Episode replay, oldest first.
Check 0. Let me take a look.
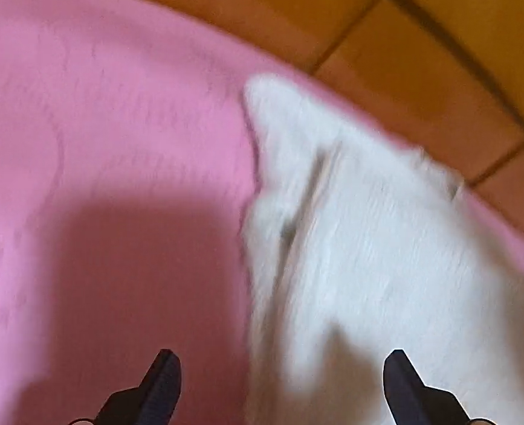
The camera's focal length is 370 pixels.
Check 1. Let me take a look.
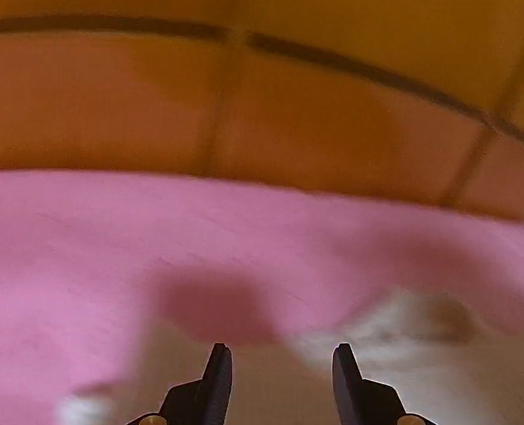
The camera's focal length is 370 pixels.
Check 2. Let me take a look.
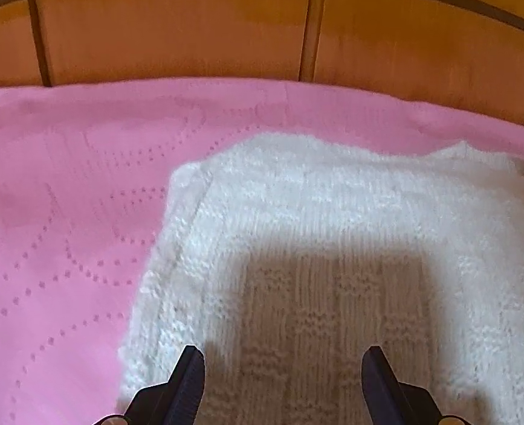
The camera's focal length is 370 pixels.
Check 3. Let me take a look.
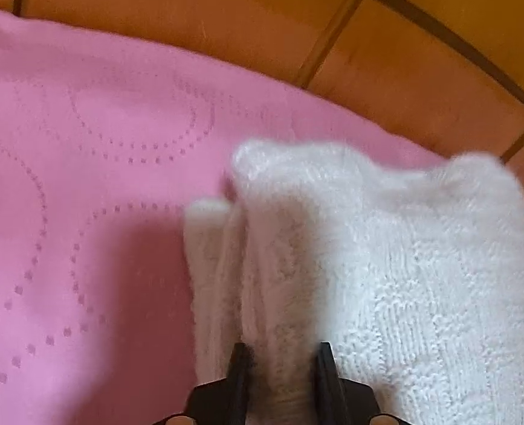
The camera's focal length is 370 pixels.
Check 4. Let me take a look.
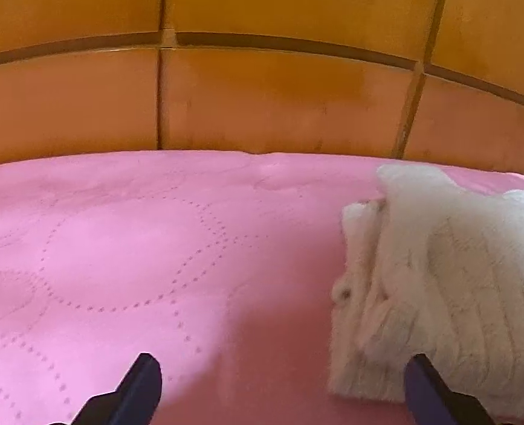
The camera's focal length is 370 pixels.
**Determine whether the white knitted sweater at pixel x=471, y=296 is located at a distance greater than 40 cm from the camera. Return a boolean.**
False

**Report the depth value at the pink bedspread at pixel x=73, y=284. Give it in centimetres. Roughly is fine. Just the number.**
26

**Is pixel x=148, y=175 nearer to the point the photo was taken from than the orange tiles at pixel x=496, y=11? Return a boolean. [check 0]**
True

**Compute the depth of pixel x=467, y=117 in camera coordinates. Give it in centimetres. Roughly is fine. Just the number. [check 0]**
51

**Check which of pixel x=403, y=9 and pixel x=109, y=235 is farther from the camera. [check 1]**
pixel x=403, y=9

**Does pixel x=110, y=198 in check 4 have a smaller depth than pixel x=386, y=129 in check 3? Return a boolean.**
True

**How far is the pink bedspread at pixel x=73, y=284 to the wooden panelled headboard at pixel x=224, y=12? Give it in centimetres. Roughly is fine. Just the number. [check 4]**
39

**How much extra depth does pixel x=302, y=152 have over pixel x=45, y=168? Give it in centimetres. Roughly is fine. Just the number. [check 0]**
11

